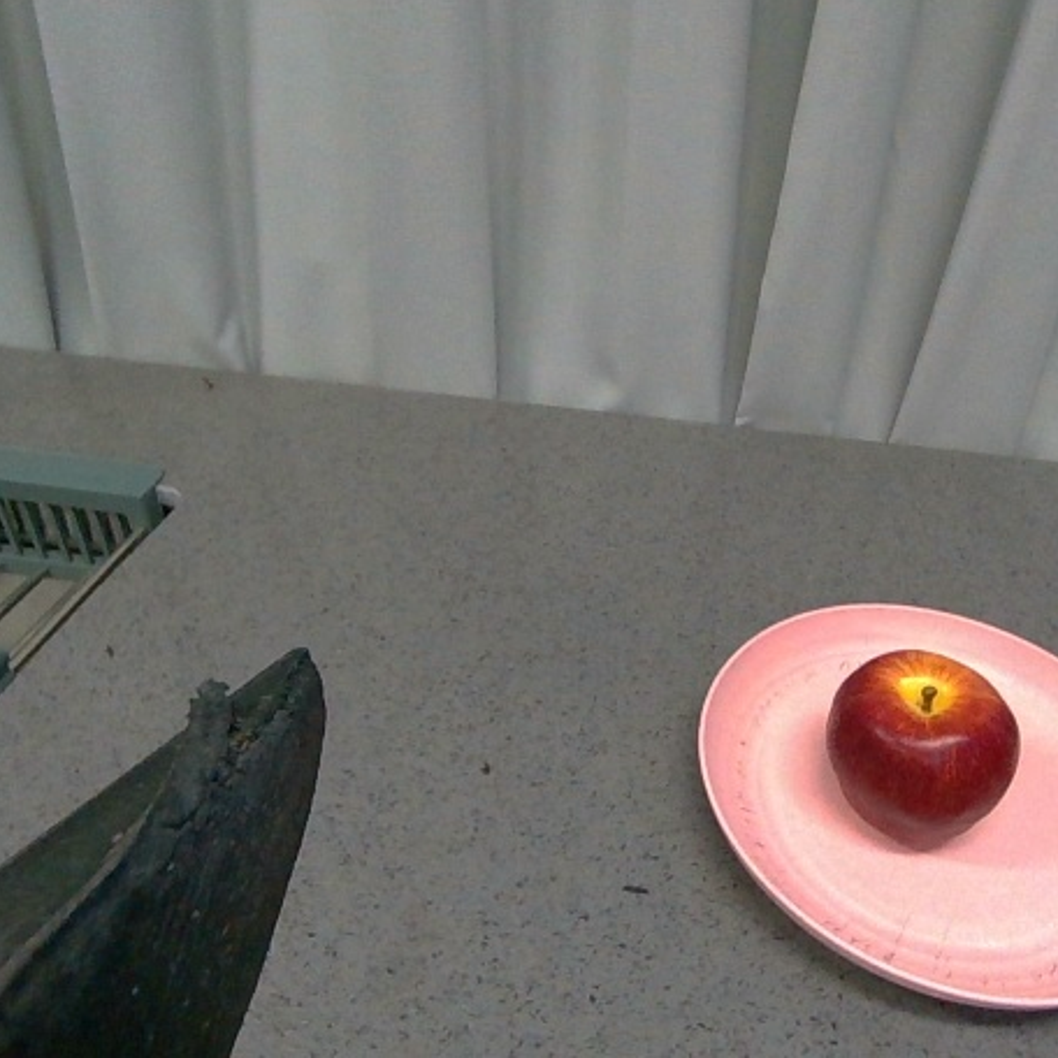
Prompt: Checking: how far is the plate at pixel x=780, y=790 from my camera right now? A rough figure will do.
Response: about 44 cm

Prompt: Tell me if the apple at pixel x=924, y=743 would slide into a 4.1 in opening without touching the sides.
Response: yes

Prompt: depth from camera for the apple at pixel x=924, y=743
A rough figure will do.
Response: about 38 cm

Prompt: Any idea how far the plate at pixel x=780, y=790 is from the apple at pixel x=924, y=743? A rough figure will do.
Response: about 8 cm

